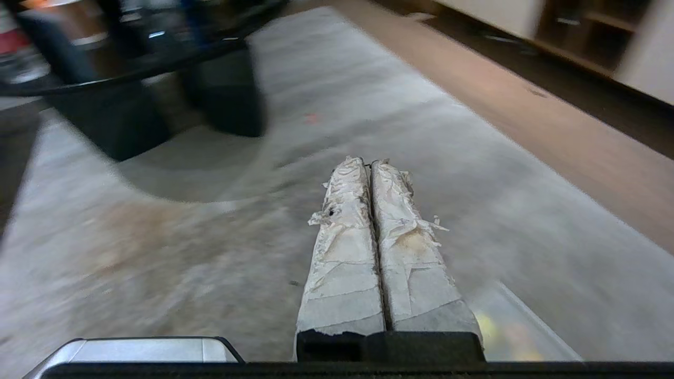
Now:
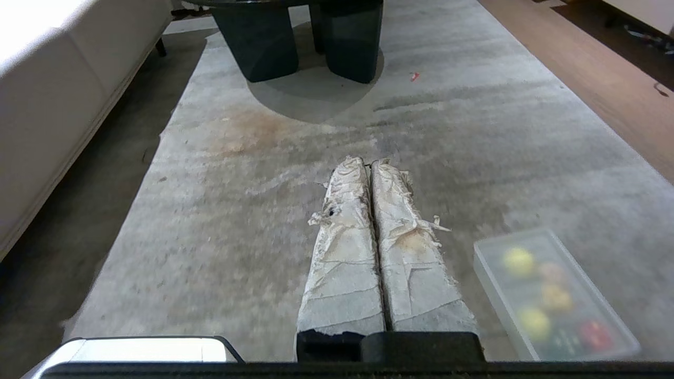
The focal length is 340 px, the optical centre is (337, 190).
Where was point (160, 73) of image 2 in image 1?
out of view
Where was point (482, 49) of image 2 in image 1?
[368, 73]
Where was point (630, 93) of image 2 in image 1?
[512, 97]
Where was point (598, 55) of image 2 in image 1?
[473, 63]
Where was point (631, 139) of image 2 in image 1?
[529, 146]
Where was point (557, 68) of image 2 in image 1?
[443, 82]
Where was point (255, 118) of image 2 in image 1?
[129, 211]
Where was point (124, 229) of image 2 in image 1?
out of view
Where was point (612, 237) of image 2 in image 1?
[552, 264]
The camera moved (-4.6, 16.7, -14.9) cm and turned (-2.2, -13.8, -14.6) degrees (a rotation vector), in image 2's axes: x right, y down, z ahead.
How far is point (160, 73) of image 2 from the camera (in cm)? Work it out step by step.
In image 1: out of view, so can't triangulate
Depth ≈ 163.0 cm
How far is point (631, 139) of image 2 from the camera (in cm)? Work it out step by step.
In image 1: (529, 146)
Lens distortion: small
Without the rotation = (529, 146) rotated by (2.2, 13.8, 14.6) degrees = (665, 195)
Disparity in y = 195 - 139 = 56 px
Pixels from centre = 195 - 190 = 5 px
Depth = (focal length · move down - pixels from centre · move ahead) / disparity = (340 · 16.7 - 5 · (-14.9)) / 56 = (5678 - (-74.5)) / 56 = 5752.5 / 56 = 102.7 cm
